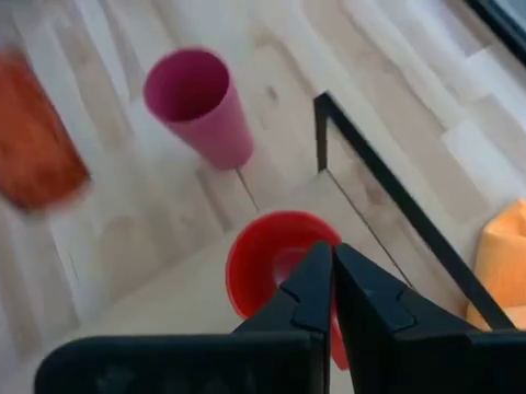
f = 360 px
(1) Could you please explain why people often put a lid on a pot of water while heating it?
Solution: A lid keeps the heat in, so the water comes to the boil faster.
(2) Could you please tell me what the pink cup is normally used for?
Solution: Holding drinks
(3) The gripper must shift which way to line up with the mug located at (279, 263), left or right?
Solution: left
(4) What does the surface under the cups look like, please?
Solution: Light, wood-patterned planks
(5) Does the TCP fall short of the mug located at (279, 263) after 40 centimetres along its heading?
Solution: nope
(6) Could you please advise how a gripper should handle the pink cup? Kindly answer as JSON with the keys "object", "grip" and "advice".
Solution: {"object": "pink cup", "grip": "gentle", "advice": "Hold it by its sides or rim without squeezing hard, and keep it upright if it has anything in it."}
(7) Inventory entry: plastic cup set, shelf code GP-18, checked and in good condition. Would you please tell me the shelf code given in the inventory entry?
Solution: GP-18
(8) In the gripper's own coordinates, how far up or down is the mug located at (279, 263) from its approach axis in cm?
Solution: down: 11.9
